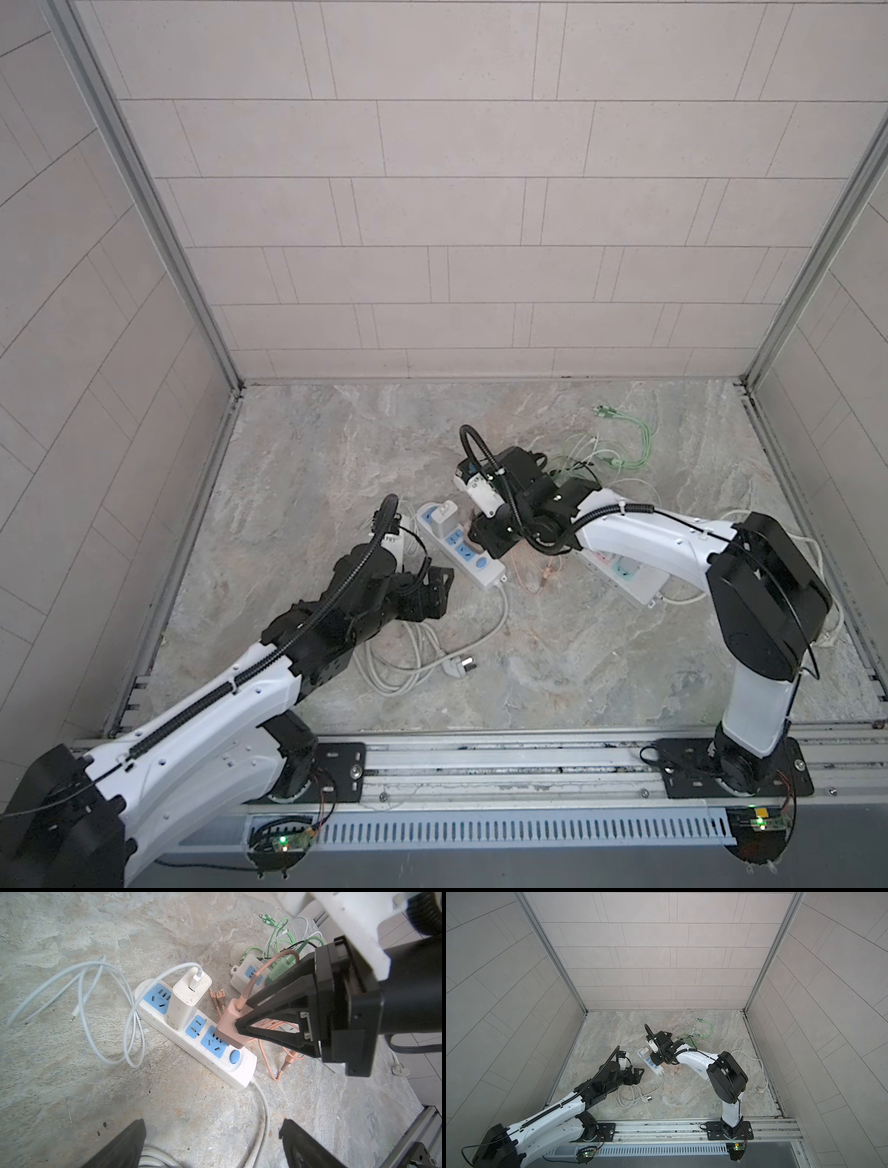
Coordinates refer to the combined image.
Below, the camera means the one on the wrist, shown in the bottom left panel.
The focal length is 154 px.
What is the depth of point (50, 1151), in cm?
14.0
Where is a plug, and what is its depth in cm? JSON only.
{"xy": [229, 1025], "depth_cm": 17.8}
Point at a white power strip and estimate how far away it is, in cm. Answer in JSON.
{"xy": [239, 1076], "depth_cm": 20.9}
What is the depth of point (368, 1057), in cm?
9.9
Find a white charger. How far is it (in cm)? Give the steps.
Location: (188, 997)
Endpoints: (172, 990), (196, 1004)
Size in pixels = sqrt((196 - 172)^2 + (1004 - 990)^2) = 28 px
Physical size: about 2.6 cm
Distance from the camera = focal length * physical size / size in pixels = 154 * 2.6 / 28 = 14.3 cm
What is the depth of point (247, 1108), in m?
0.23
